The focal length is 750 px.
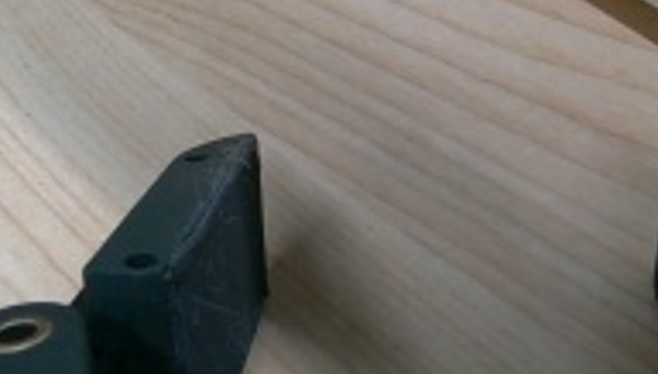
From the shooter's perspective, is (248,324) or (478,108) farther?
(478,108)

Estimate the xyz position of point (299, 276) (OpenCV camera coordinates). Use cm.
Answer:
(-0.4, 1.3, 10.8)

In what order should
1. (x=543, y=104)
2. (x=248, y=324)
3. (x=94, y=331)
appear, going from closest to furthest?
1. (x=94, y=331)
2. (x=248, y=324)
3. (x=543, y=104)

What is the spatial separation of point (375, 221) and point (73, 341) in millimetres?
55

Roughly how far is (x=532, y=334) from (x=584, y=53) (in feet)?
0.17

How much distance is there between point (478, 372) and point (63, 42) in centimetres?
8.9

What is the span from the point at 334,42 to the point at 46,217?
2.10 inches

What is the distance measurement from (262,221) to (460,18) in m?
0.05

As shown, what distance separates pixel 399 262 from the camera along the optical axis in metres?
0.11

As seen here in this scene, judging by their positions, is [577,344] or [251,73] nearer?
[577,344]

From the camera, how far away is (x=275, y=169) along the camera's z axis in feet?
0.38

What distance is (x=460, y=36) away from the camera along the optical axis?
0.13 m

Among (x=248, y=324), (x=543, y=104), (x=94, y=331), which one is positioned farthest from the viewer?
(x=543, y=104)

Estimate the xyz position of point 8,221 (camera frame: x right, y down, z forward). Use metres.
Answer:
(-0.048, 0.005, 0.117)

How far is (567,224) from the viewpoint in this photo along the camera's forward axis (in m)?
0.11

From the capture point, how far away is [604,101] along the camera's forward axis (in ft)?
0.39

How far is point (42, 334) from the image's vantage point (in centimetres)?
6.6

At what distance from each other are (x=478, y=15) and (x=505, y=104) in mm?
19

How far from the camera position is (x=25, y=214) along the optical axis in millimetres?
117

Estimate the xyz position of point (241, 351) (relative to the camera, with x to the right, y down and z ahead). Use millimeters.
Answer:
(-10, 20, 91)

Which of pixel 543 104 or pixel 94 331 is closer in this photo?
pixel 94 331

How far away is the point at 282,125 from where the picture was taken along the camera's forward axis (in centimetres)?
12.1

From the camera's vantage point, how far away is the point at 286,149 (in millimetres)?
118
